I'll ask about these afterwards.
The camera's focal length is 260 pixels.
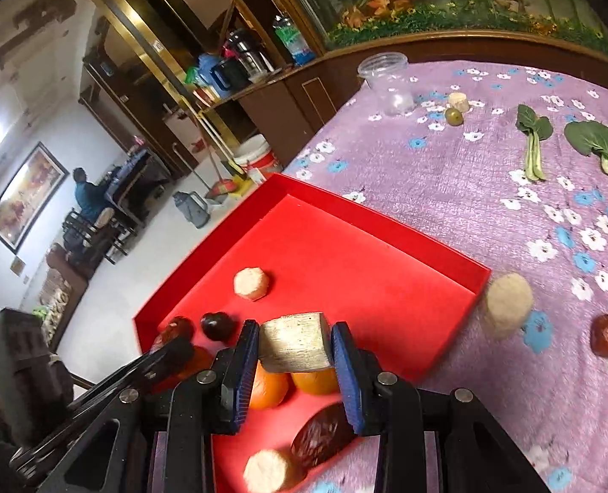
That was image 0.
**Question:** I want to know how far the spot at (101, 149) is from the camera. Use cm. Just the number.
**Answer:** 325.7

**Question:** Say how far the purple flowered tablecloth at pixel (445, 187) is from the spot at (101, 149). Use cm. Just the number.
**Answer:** 497.6

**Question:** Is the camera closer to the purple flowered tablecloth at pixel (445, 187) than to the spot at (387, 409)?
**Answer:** Nope.

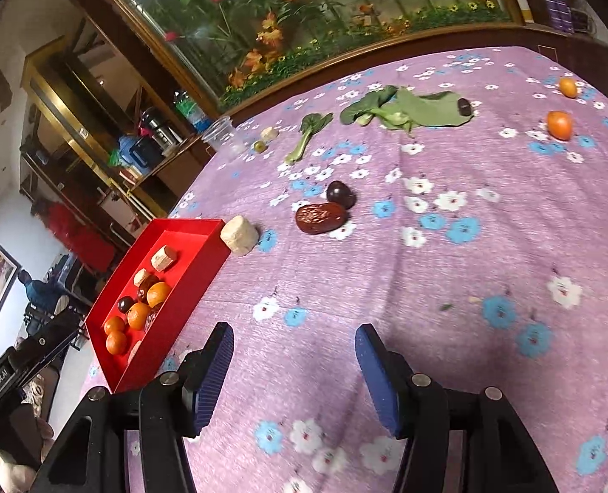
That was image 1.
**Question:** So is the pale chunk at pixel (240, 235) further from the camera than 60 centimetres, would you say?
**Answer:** Nope.

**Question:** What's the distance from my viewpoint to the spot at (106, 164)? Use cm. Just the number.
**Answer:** 167.5

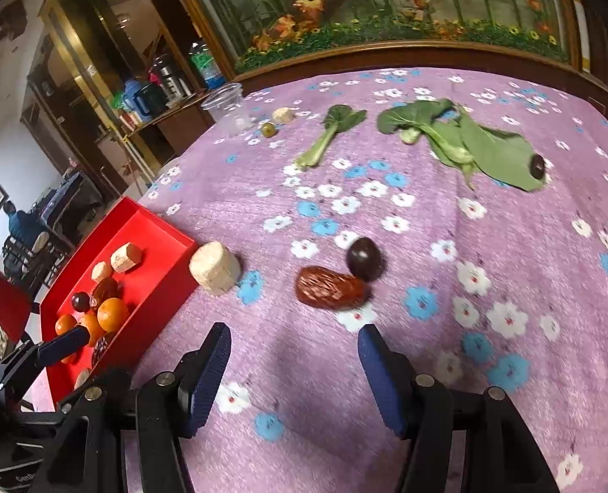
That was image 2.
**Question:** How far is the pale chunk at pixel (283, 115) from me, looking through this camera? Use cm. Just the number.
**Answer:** 37.8

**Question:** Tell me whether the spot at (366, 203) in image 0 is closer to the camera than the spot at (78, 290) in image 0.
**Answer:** Yep.

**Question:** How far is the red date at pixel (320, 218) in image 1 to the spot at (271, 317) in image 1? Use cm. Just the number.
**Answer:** 9.3

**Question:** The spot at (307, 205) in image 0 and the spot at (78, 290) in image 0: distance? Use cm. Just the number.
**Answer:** 428.3

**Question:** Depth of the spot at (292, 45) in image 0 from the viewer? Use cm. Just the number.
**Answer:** 107.1

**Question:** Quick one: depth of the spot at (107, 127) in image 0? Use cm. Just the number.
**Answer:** 318.9

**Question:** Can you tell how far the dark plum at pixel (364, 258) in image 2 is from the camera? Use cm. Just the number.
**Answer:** 15.6

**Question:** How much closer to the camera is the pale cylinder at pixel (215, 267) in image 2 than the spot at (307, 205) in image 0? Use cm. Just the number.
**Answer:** 8.9

